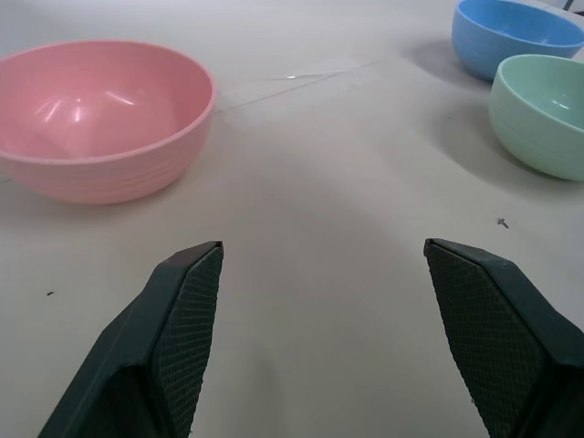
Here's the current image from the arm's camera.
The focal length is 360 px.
Please report the distance between the lens and the point at x=138, y=218. (Unit: centimeters) Tell me briefly.
Answer:
It's roughly 21.4 cm from the lens.
From the point at x=192, y=68, how far is the point at x=484, y=175, in centimeters? Tell me briefly.
Answer:
Best guess: 23.1 cm.
What is the Euclidean distance between the point at x=557, y=167 and the point at x=97, y=226, in centimeters? Tell me briefly.
Answer:
approx 30.9 cm
The point at x=261, y=83 and the point at x=480, y=213: distance, in centimeters? Tell me briefly.
Answer:
Straight line: 22.5 cm.
please estimate depth for the point at x=557, y=167
(Unit: centimeters) Tell me briefly.
Answer:
I'd say 25.4 cm.
